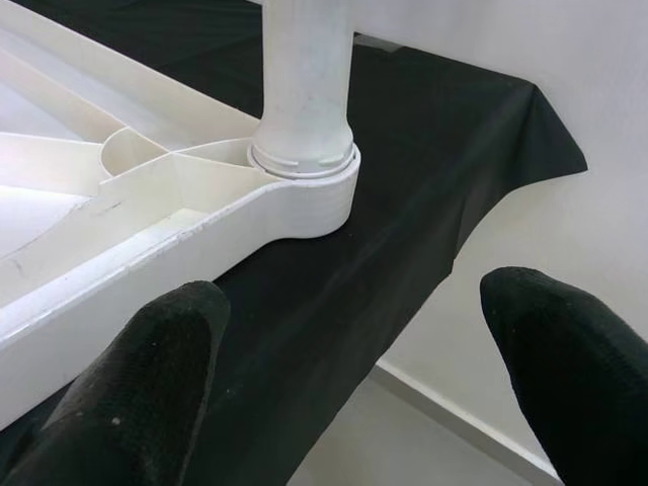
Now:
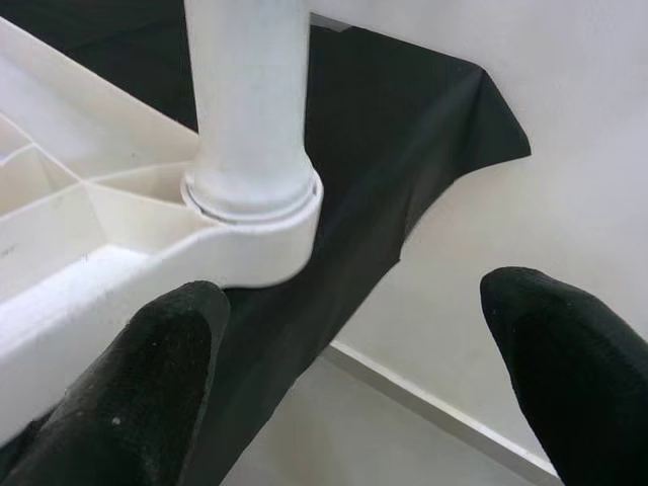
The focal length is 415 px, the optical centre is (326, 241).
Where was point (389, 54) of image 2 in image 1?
[439, 71]
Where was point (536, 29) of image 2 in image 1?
[591, 43]
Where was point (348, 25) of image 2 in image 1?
[399, 46]
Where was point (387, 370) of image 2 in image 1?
[432, 391]
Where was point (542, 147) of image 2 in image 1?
[599, 163]
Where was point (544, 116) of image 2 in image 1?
[600, 130]
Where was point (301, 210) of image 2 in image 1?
moved
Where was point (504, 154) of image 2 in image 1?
[557, 168]
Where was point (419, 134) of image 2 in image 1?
[469, 145]
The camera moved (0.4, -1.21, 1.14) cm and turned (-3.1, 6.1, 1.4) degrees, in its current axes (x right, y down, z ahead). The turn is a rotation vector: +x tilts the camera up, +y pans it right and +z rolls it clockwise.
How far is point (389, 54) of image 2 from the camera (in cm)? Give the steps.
Same point in image 1: (439, 71)
Lens distortion: small
With the camera's turn undone = (439, 71) rotated by (3.1, -6.1, -1.4) degrees = (390, 46)
Disparity in y = 46 - 54 = -8 px, too small to triangulate
Estimated depth ~ 41.2 cm
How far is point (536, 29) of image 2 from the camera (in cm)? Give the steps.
Same point in image 1: (591, 43)
Lens distortion: small
With the camera's turn undone = (591, 43) rotated by (3.1, -6.1, -1.4) degrees = (534, 22)
Disparity in y = 22 - 29 = -7 px, too small to triangulate
Estimated depth ~ 38.9 cm
